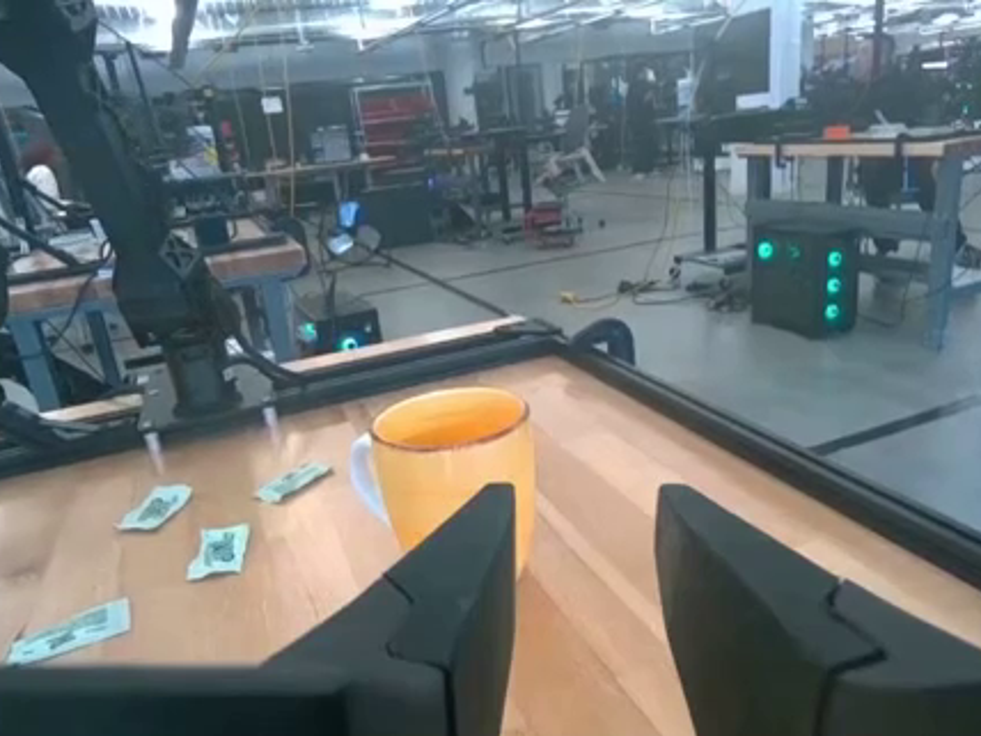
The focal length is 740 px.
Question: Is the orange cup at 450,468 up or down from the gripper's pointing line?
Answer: down

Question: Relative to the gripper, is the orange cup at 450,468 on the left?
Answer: yes

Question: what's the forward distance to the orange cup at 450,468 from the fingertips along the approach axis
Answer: 24.3 centimeters

